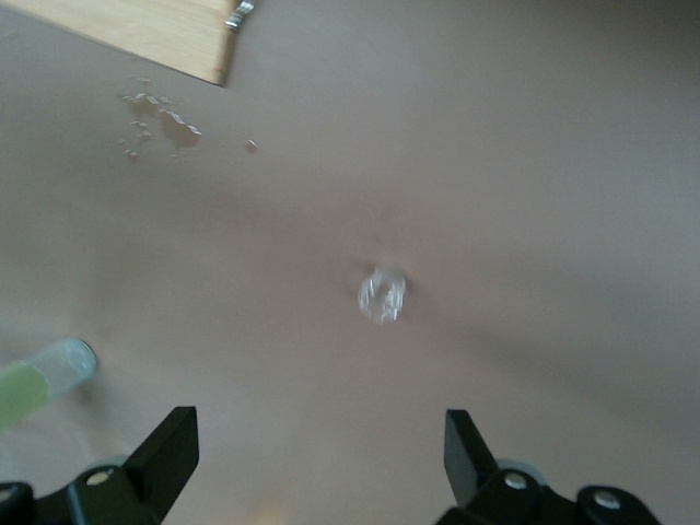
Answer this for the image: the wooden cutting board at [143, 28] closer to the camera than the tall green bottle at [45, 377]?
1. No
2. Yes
2. Yes

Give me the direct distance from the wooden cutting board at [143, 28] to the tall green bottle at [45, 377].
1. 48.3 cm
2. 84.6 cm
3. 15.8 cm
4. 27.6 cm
1. 48.3 cm

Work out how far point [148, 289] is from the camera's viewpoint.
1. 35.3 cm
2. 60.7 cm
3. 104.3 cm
2. 60.7 cm

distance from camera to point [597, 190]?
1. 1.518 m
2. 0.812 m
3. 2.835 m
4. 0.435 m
4. 0.435 m

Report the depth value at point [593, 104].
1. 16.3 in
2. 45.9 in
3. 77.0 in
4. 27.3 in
1. 16.3 in

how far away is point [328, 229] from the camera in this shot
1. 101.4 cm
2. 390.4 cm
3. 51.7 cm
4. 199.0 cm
3. 51.7 cm

